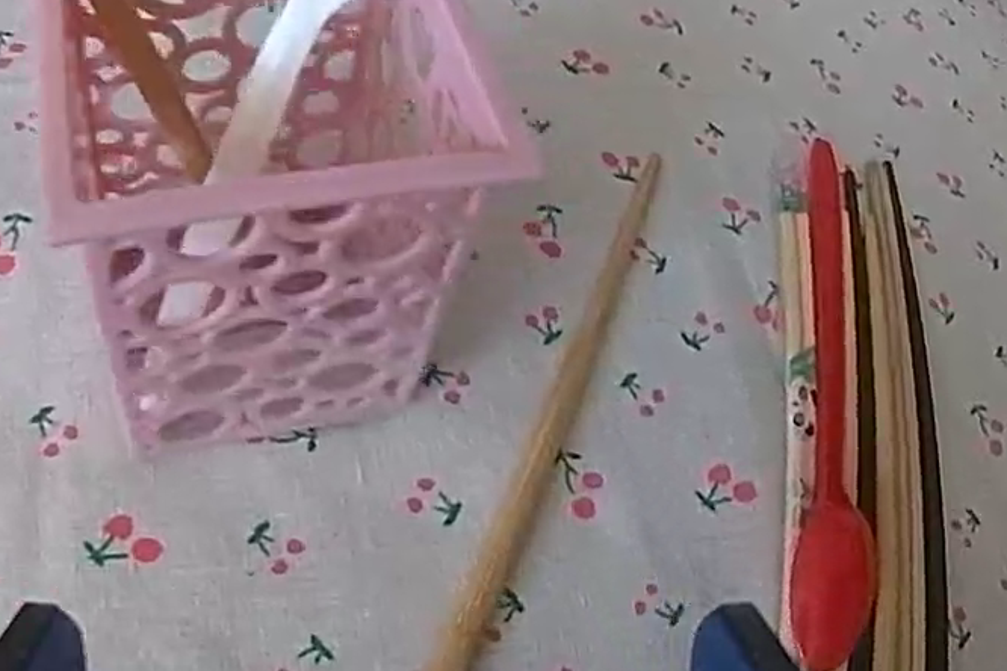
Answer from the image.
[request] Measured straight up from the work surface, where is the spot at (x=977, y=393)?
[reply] 0.000 m.
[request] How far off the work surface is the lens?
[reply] 0.202 m.
